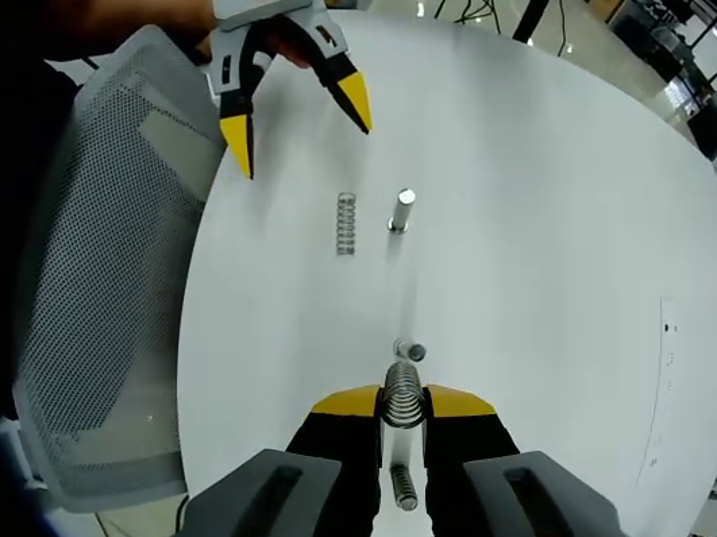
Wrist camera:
- what is the distance from camera to the spot at (322, 128) minus the distance to the spot at (234, 305)
(in inches)
- 1.6in
- From where this photo was taken, how far away is the spot at (311, 87) in inches?
- 11.5in
- What's the as-the-crow-flies distance from the spot at (546, 319) to the spot at (524, 74) in inches?
- 14.1in
